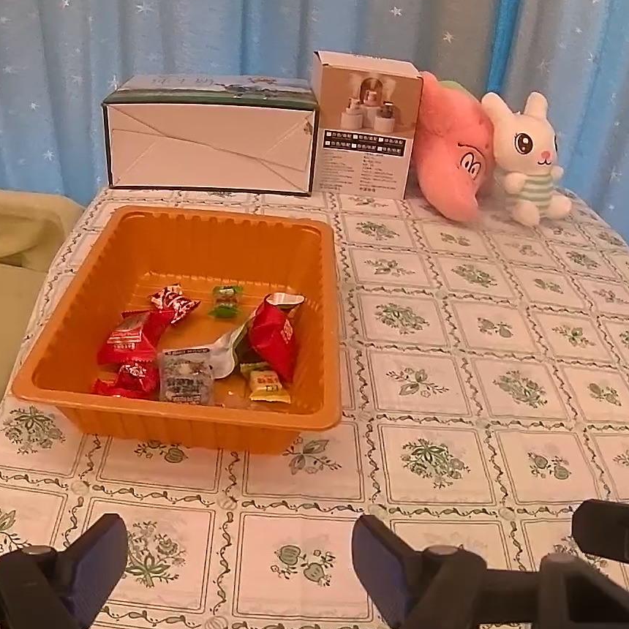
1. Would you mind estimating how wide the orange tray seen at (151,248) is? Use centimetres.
About 21.2 cm, judging by the image.
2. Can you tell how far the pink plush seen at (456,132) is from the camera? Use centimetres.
Estimated at 64.6 cm.
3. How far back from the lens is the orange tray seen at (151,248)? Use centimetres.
Maybe 52.9 cm.
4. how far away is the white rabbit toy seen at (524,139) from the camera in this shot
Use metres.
Around 0.607 m.
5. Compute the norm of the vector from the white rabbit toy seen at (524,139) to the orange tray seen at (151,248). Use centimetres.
approx 51.7 cm
